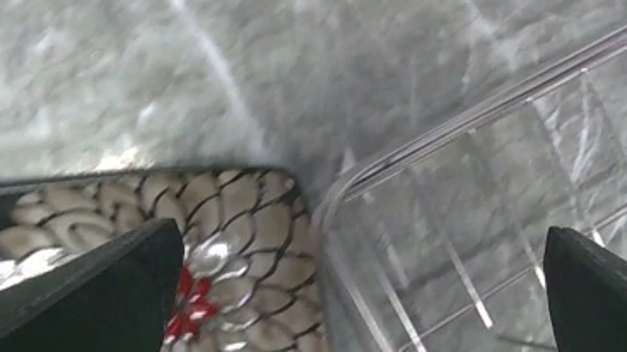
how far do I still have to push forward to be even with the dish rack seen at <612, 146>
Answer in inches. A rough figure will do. 5 in
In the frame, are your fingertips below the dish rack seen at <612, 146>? yes
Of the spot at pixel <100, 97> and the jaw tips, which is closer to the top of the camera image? the spot at pixel <100, 97>
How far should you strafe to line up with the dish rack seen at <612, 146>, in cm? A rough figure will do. 11 cm right
